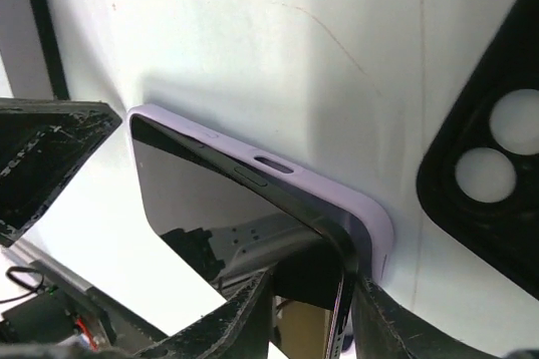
**Please report the left/right offset of the black case at [531, 163] from the gripper.
Options: right: 5.9 cm | left: 5.9 cm**
right: 5.9 cm

**Please report the left/right offset of the lilac case at [376, 220] from the gripper.
Options: left: 2.5 cm | right: 2.5 cm**
right: 2.5 cm

**How far does the lilac case at [376, 220] lie from the point of view of this shot?
Options: 22.4 cm | 13.6 cm**
13.6 cm

